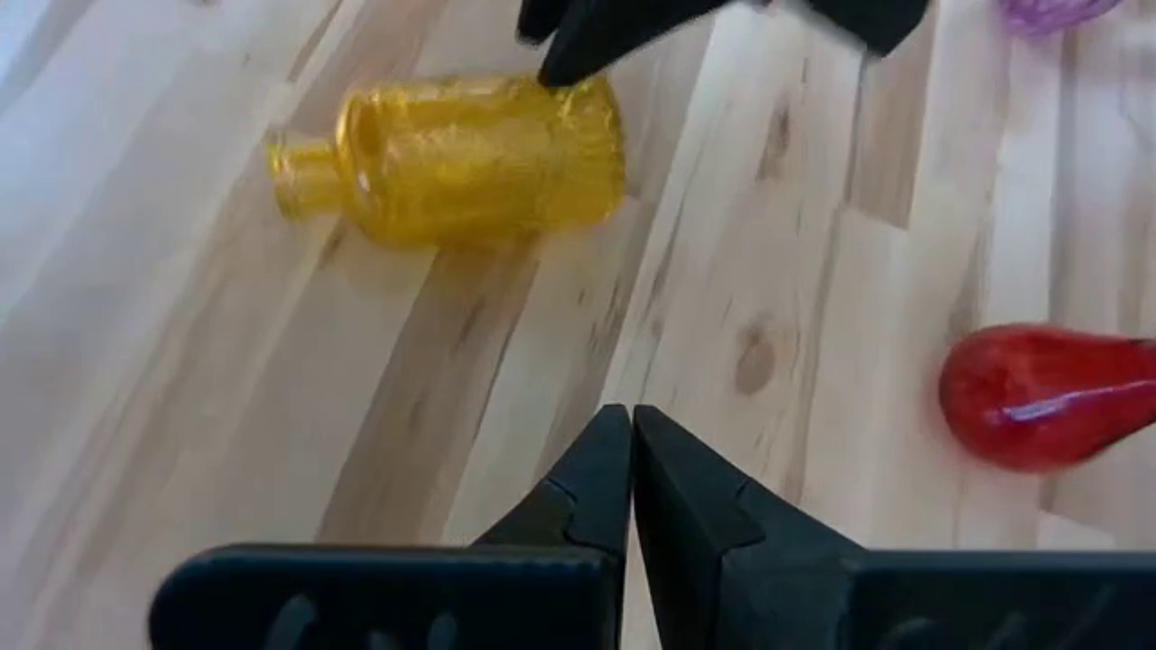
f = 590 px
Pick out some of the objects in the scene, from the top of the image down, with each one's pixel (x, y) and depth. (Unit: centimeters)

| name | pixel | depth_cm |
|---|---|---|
| yellow glass bottle | [443, 161] | 20.9 |
| red glass vase | [1023, 398] | 24.5 |

